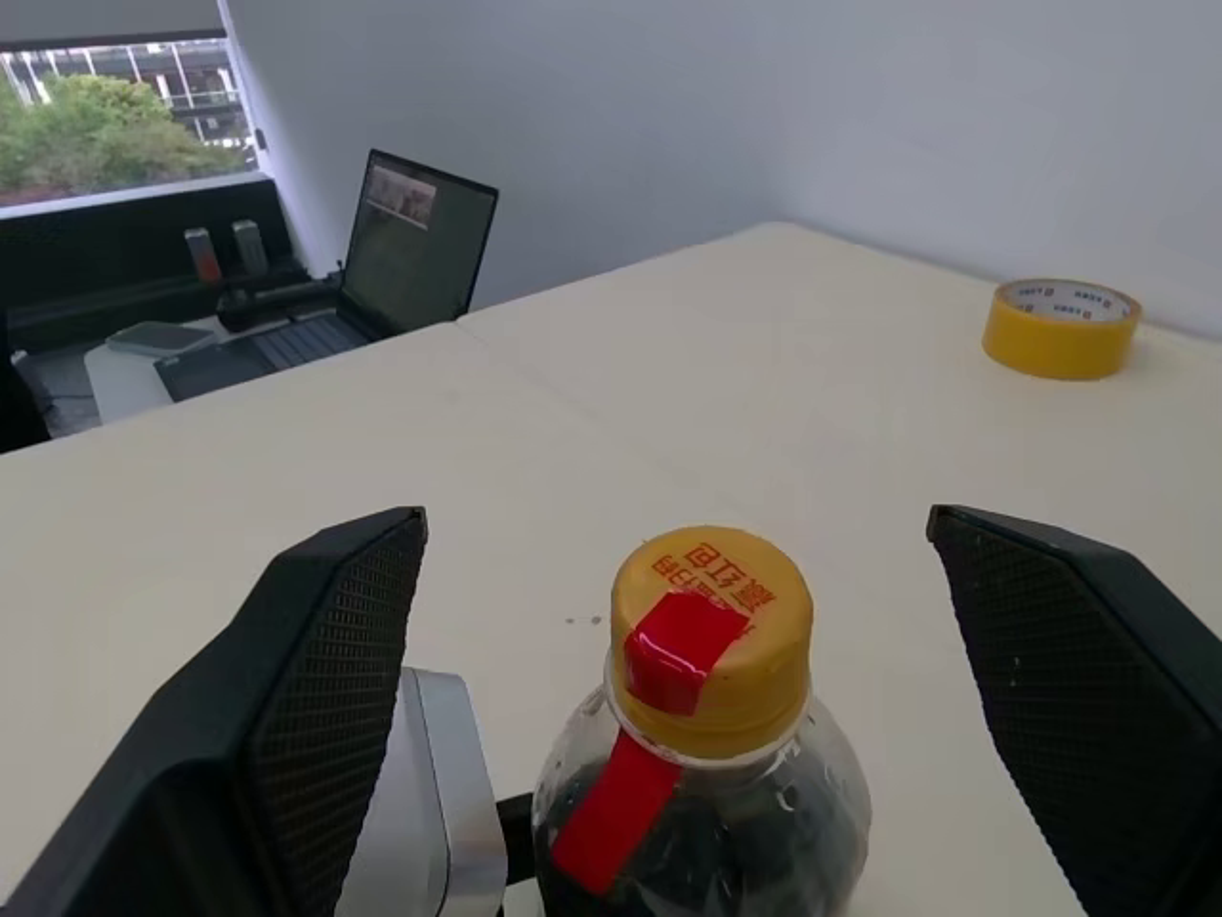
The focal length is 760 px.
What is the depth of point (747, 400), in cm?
47.2
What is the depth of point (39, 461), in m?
0.447
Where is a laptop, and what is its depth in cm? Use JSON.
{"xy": [422, 228], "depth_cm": 83.0}
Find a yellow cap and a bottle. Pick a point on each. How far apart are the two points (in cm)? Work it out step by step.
Yellow cap: at (757, 682), depth ≈ 10.1 cm
Bottle: at (701, 791), depth ≈ 11.5 cm
Gap in the image plane ≈ 2.2 cm
Depth gap = 11.5 − 10.1 = 1.4 cm
Straight-line distance = √(gap in the image plane² + depth gap²) = √(2.2² + 1.4²) = 2.6 cm
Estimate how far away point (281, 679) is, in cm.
6.2
